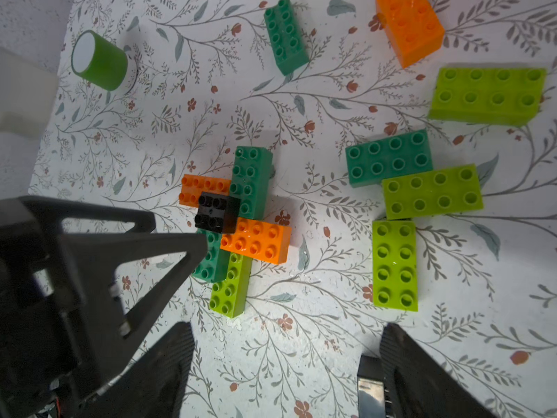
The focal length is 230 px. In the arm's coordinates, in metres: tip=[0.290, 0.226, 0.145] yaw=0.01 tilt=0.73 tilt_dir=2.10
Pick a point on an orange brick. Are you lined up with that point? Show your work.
Orange brick: at (260, 240)
Going straight down, the gripper lands at: (346, 286)
Offset right in the image ≈ -0.069 m
Offset up in the image ≈ 0.039 m
Image right, in the arm's axes = (cos(yaw), sin(yaw)) = (cos(0.01), sin(0.01)) = (1.000, 0.010)
Image up, in the arm's axes = (-sin(yaw), cos(yaw)) = (-0.010, 1.000)
Move = offset right × image right + offset up × image up = -0.069 × (1.000, 0.010) + 0.039 × (-0.010, 1.000) = (-0.069, 0.038) m
Target = tip + move = (0.290, 0.226) + (-0.069, 0.038) = (0.221, 0.264) m
Distance to move = √((-0.069)² + 0.038²) = 0.079 m
Lined up (within 0.02 m)? 0.079 ≥ 0.02, so no
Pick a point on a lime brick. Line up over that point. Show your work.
Lime brick: at (437, 192)
Going straight down, the gripper lands at: (346, 286)
Offset right in the image ≈ 0.073 m
Offset up in the image ≈ 0.072 m
Image right, in the arm's axes = (cos(yaw), sin(yaw)) = (cos(0.01), sin(0.01)) = (1.000, 0.010)
Image up, in the arm's axes = (-sin(yaw), cos(yaw)) = (-0.010, 1.000)
Move = offset right × image right + offset up × image up = 0.073 × (1.000, 0.010) + 0.072 × (-0.010, 1.000) = (0.072, 0.073) m
Target = tip + move = (0.290, 0.226) + (0.072, 0.073) = (0.362, 0.299) m
Distance to move = √(0.072² + 0.073²) = 0.103 m
Lined up before the move (within 0.02 m)? 0.103 ≥ 0.02, so no
